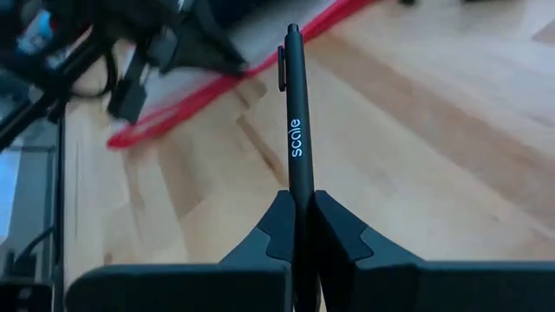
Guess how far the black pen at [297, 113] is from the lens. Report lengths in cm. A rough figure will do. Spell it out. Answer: twelve centimetres
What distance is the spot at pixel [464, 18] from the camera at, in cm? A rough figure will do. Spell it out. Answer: nineteen centimetres
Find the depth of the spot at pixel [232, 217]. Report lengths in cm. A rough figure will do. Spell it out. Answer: twenty-one centimetres
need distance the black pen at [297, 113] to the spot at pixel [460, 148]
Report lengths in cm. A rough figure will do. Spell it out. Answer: ten centimetres
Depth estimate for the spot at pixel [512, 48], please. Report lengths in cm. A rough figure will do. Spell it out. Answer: seventeen centimetres
